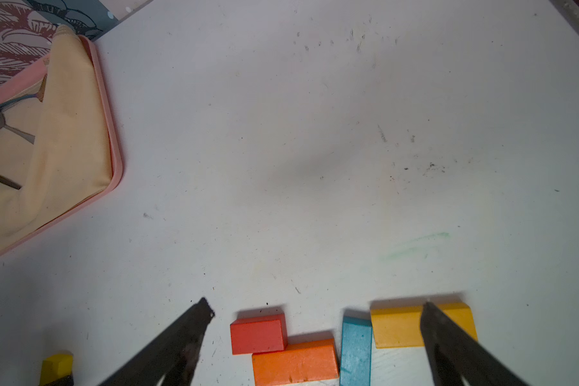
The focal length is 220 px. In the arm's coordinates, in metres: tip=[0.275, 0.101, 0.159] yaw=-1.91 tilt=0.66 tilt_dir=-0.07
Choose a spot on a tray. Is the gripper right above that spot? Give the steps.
Tray: pixel (112, 140)
Spot straight below the gripper: (336, 265)
Error right in the image ≈ -0.320 m
Error up in the image ≈ 0.152 m
Image right, in the arm's axes = (cos(yaw), sin(yaw)) = (cos(-1.91), sin(-1.91)) = (-0.333, -0.943)
Image up, in the arm's axes = (-sin(yaw), cos(yaw)) = (0.943, -0.333)
Move = error right * image right + error up * image up = -0.320 * (-0.333, -0.943) + 0.152 * (0.943, -0.333) = (0.250, 0.251) m
Goal = tip + move = (0.275, 0.101) + (0.250, 0.251) = (0.525, 0.352) m
Distance to move = sqrt(0.250^2 + 0.251^2) = 0.354 m
Lined up (within 0.02 m)? 0.354 >= 0.02, so no
